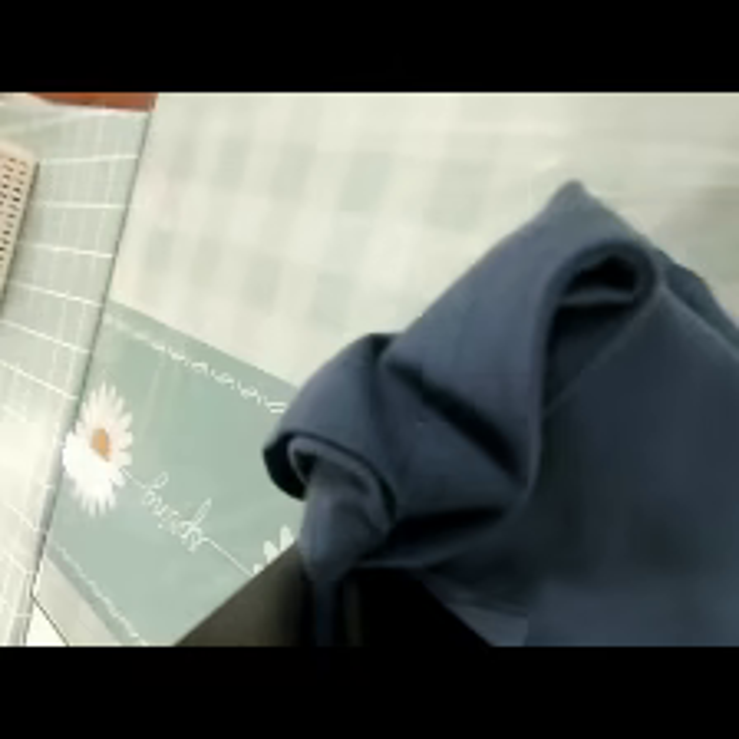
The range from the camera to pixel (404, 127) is 44.9 cm.
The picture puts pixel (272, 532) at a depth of 50.7 cm.
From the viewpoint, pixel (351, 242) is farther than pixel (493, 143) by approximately 7.6 cm.
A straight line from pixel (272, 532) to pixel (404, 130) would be 26.8 cm long.
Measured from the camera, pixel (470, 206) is 40.7 cm away.
